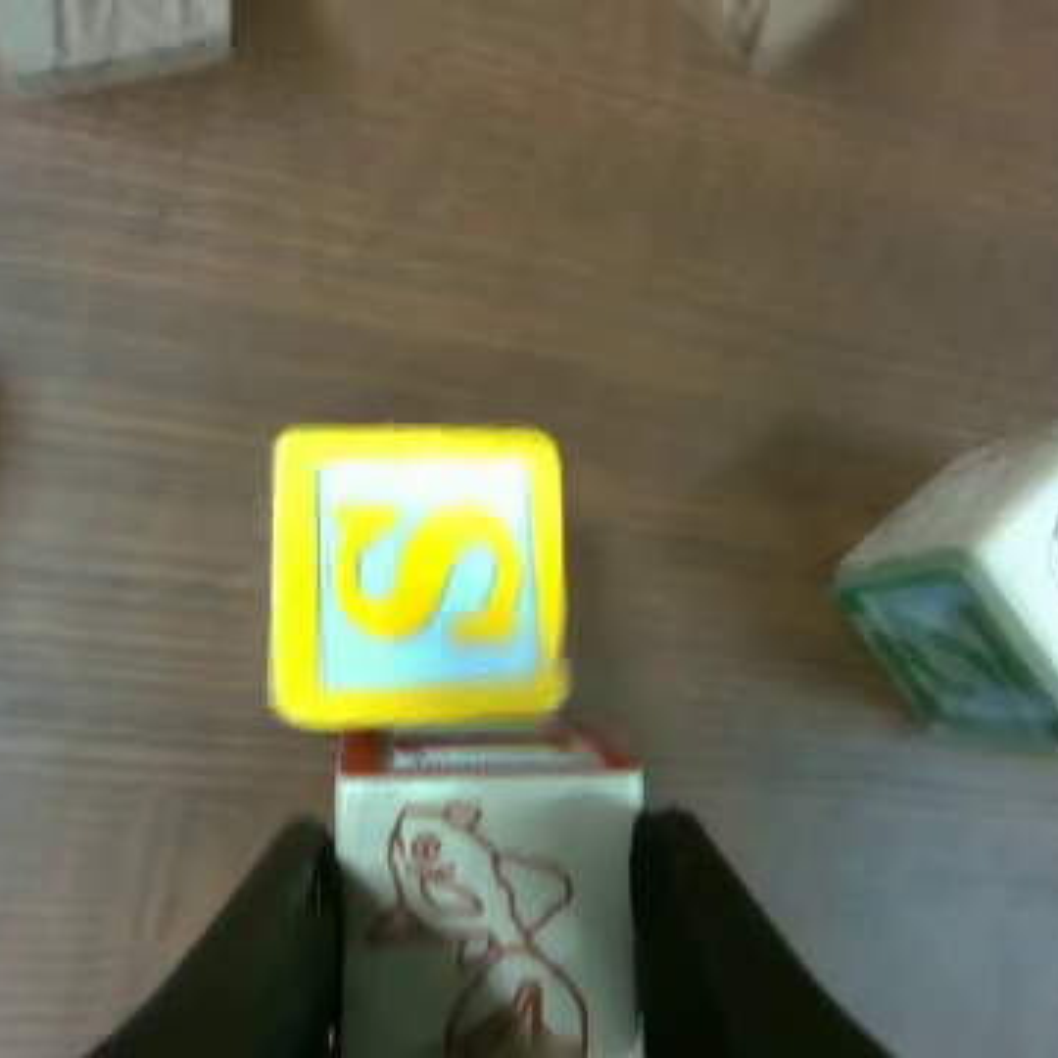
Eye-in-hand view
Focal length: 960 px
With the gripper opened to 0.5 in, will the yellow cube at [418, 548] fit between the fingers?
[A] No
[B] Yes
[A] No
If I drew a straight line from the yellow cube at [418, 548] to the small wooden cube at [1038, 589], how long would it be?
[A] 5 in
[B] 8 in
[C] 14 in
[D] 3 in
[D] 3 in
